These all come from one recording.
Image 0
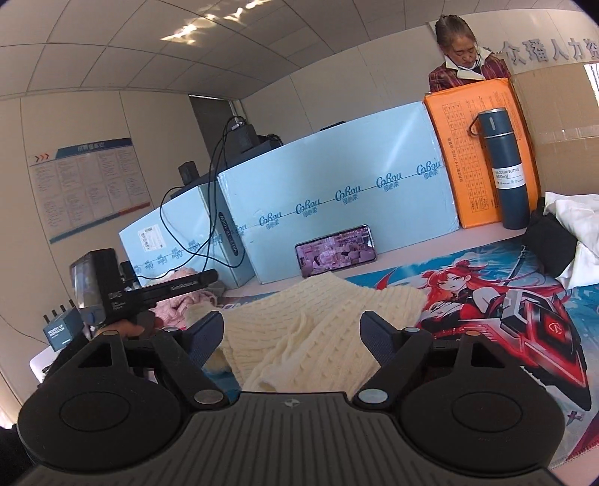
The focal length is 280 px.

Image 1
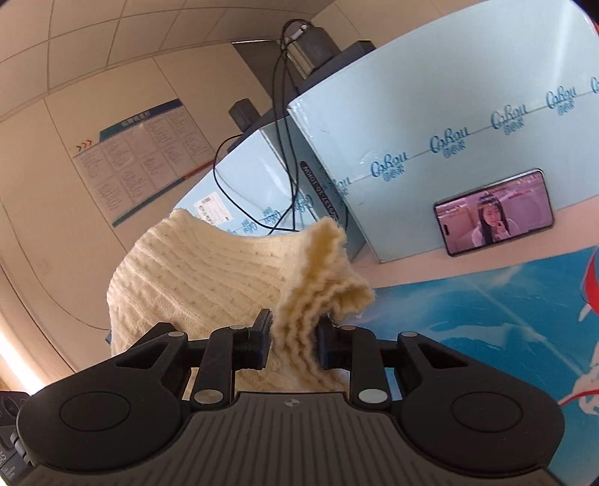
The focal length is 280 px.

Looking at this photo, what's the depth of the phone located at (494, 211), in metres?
The camera sees the phone located at (494, 211) at a depth of 0.28 metres.
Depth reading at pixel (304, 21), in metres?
Pixel (304, 21) has a depth from the camera of 0.34 metres.
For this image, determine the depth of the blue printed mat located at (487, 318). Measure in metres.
The estimated depth of the blue printed mat located at (487, 318) from the camera is 0.22 metres.
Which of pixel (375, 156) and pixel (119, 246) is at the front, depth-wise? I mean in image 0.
Of pixel (375, 156) and pixel (119, 246), the lower depth value goes to pixel (375, 156).
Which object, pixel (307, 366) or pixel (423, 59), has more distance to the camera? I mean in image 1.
Comparing pixel (423, 59) and pixel (307, 366), the more distant object is pixel (423, 59).
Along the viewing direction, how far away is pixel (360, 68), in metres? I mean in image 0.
Pixel (360, 68) lies at roughly 3.41 metres from the camera.
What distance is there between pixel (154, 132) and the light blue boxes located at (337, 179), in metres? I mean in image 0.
The distance separating pixel (154, 132) and the light blue boxes located at (337, 179) is roughly 2.96 metres.
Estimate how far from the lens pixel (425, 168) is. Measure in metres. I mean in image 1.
Relative to the camera, pixel (425, 168) sits at a depth of 0.32 metres.
